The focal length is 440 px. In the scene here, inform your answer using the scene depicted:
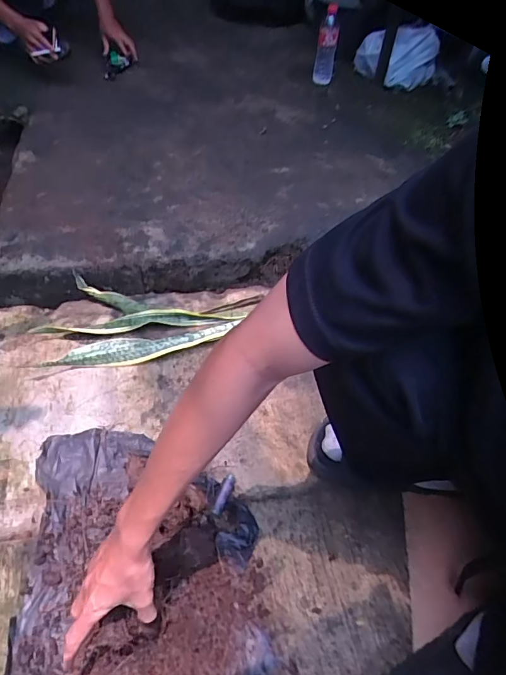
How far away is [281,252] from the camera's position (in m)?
1.066

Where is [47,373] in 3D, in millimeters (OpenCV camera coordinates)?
(-368, 65, 786)

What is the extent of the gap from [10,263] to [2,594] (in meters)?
0.684

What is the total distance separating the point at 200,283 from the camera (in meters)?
1.049

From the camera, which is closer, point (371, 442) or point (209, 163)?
point (371, 442)

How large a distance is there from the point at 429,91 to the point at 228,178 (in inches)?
32.57

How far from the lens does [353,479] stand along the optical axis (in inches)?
26.72

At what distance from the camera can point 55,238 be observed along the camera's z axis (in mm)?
1036

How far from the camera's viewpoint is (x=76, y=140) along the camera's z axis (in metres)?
1.234

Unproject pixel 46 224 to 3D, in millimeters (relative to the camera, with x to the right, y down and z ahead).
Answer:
(-498, -271, 1059)

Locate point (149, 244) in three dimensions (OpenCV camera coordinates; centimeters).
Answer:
(-24.3, -22.0, 103.7)

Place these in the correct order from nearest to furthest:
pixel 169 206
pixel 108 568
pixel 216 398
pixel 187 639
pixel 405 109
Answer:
1. pixel 216 398
2. pixel 108 568
3. pixel 187 639
4. pixel 169 206
5. pixel 405 109

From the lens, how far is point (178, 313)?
0.873 metres

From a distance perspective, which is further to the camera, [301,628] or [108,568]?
[301,628]

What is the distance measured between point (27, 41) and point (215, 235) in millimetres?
1125

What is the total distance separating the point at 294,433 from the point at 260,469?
8.5cm

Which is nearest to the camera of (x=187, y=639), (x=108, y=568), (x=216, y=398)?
(x=216, y=398)

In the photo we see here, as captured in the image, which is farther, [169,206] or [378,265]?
[169,206]

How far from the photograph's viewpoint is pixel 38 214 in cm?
107.6

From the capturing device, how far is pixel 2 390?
0.773 metres

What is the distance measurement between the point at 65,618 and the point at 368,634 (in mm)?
392

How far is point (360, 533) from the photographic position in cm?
64.3

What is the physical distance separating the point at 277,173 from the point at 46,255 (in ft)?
2.098
